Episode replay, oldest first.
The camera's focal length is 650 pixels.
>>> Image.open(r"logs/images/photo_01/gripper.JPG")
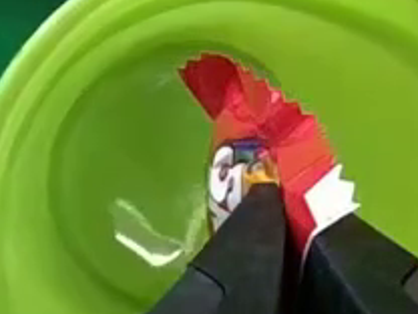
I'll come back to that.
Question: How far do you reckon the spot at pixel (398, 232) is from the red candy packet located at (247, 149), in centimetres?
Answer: 10.8 cm

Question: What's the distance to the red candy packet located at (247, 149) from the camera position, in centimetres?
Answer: 11.2 cm

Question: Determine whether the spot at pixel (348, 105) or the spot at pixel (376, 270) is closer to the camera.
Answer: the spot at pixel (376, 270)

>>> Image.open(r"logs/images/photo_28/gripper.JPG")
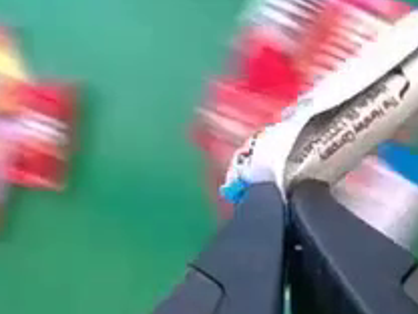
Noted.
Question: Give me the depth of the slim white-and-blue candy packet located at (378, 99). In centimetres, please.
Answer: 12.0 cm

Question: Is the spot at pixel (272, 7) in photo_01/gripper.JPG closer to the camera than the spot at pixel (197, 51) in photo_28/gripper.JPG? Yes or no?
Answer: yes

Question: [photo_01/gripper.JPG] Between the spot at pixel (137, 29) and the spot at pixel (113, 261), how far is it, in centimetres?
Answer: 9.3 cm

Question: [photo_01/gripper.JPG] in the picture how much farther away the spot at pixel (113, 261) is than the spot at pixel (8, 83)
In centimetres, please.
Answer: 10.4 cm

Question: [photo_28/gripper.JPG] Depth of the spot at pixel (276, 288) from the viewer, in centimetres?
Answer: 7.0 cm

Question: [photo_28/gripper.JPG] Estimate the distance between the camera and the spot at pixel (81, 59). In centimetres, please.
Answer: 43.7 cm

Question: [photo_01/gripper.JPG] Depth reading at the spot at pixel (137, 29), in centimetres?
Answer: 19.1 cm

